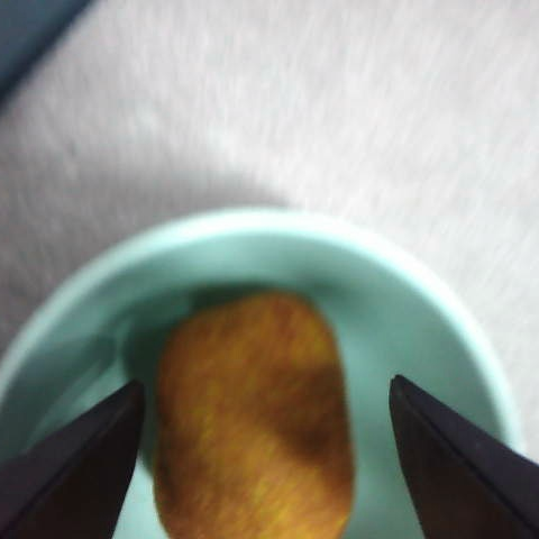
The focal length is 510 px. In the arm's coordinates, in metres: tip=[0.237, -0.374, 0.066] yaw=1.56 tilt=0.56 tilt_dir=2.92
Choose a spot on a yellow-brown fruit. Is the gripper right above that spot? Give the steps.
Yellow-brown fruit: pixel (255, 417)
Where the gripper would land: (273, 392)
Gap right in the image ≈ -0.005 m
Gap up in the image ≈ -0.005 m
Image right, in the arm's axes = (cos(yaw), sin(yaw)) = (cos(1.56), sin(1.56)) = (0.011, 1.000)
Image up, in the arm's axes = (-sin(yaw), cos(yaw)) = (-1.000, 0.011)
Move = gap right × image right + gap up × image up = -0.005 × (0.011, 1.000) + (-0.005) × (-1.000, 0.011) = (0.005, -0.005) m
New position = tip + move = (0.237, -0.374) + (0.005, -0.005) = (0.242, -0.379) m
Length of the move = √(0.005² + (-0.005)²) = 0.007 m
Lined up (within 0.02 m)? 0.007 < 0.02, so yes
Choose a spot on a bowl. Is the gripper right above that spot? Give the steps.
Bowl: pixel (429, 326)
Where the gripper would land: (273, 392)
Gap right in the image ≈ 0.038 m
Gap up in the image ≈ 0.016 m
Image right, in the arm's axes = (cos(yaw), sin(yaw)) = (cos(1.56), sin(1.56)) = (0.011, 1.000)
Image up, in the arm's axes = (-sin(yaw), cos(yaw)) = (-1.000, 0.011)
Move = gap right × image right + gap up × image up = 0.038 × (0.011, 1.000) + 0.016 × (-1.000, 0.011) = (-0.016, 0.038) m
New position = tip + move = (0.237, -0.374) + (-0.016, 0.038) = (0.221, -0.336) m
Length of the move = √((-0.016)² + 0.038²) = 0.041 m
Lined up (within 0.02 m)? 0.041 ≥ 0.02, so no
